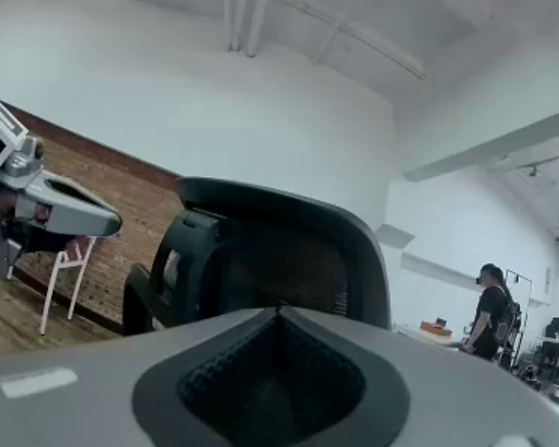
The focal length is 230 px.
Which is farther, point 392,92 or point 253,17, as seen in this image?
point 392,92

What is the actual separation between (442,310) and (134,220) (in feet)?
10.680

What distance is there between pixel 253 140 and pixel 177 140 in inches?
25.24

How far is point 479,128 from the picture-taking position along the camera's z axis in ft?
3.989

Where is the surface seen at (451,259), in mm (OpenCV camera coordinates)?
(1915, 446, 2210)

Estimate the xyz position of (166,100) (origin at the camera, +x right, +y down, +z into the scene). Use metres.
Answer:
(-0.972, -1.037, 1.647)

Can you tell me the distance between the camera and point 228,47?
1765mm

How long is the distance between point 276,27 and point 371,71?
1067mm

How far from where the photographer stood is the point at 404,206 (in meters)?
2.060

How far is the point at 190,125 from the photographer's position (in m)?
1.702

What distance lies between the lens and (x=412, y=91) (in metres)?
1.955

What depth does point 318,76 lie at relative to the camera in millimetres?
2038

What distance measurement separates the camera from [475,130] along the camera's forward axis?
4.111ft

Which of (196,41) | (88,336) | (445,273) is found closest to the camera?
(88,336)

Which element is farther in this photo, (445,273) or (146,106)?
(445,273)

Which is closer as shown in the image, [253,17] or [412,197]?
[253,17]

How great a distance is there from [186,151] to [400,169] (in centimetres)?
199.4

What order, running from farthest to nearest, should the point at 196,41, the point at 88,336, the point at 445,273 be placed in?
the point at 445,273, the point at 196,41, the point at 88,336

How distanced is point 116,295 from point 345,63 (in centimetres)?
300.7

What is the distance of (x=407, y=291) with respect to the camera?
7.059 ft

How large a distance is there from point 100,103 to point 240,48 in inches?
55.10

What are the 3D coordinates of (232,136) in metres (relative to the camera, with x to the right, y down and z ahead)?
(-0.394, -0.729, 1.792)

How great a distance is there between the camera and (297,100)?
6.431ft
